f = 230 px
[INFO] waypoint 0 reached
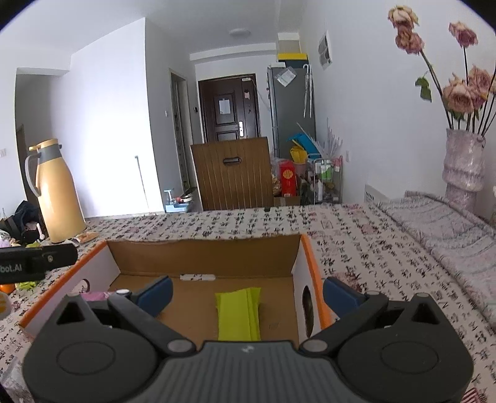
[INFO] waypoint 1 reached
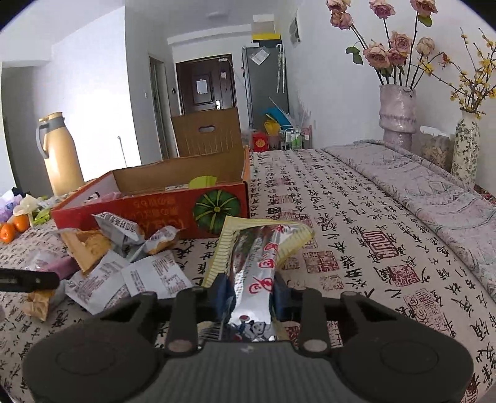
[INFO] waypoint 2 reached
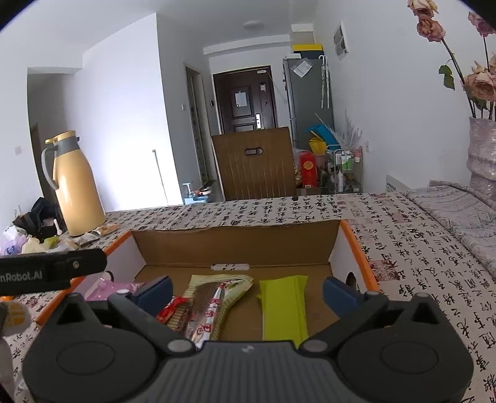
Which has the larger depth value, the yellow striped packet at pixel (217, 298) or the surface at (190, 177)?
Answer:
The surface at (190, 177) sits farther back.
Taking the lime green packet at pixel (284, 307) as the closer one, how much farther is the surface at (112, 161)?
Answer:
98.4 in, approximately.
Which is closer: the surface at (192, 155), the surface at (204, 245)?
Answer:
The surface at (204, 245), by the look of it.
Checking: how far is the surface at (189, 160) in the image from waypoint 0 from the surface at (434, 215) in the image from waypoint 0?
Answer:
I get 149.5 in.
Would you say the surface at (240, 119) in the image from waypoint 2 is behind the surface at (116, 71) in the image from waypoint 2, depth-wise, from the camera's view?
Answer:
Yes.
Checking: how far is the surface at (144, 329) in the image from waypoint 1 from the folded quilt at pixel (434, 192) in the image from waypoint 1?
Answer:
Roughly 19.6 in in a straight line.
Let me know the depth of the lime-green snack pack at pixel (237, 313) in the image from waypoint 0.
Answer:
It's roughly 8.6 in from the lens.
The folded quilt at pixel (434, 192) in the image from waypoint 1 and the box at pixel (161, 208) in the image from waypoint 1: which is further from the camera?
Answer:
Looks like the folded quilt.
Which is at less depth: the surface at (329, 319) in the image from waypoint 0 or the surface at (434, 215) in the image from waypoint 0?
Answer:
The surface at (329, 319) in the image from waypoint 0 is in front.
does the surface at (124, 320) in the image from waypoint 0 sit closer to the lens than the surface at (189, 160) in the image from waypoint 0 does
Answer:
Yes.
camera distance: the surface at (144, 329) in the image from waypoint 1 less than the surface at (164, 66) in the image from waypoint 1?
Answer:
Yes.
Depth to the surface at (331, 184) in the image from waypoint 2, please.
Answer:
75.7 in, roughly.
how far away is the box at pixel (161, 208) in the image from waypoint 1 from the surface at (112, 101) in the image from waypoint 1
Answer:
Best guess: 116.7 in.
